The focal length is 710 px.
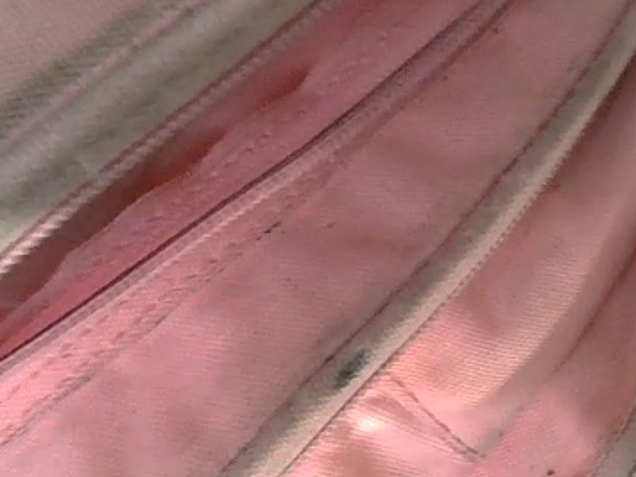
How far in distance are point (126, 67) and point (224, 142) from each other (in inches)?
1.17

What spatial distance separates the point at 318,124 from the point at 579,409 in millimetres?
99

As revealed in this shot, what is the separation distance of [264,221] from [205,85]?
3.5 cm

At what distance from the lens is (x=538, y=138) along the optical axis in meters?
0.173

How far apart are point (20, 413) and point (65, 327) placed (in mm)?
25

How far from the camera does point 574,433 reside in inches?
6.86

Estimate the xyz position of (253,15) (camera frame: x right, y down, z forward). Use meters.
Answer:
(-0.015, -0.052, 0.172)

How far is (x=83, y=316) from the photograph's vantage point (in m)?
0.184

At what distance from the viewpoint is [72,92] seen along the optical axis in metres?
0.168

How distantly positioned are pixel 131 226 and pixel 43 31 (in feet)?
0.159

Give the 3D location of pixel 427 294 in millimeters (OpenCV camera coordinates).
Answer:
(27, 14, 172)

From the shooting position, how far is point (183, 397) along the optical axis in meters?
0.182

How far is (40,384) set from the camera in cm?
18.6

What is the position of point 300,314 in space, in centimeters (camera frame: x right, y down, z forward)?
(-0.4, 1.9, 17.8)

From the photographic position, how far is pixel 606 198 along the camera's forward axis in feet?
0.570

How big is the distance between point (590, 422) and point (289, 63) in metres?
0.120

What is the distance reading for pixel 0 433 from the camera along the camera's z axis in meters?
0.188

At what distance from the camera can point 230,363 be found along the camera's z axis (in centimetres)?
18.0
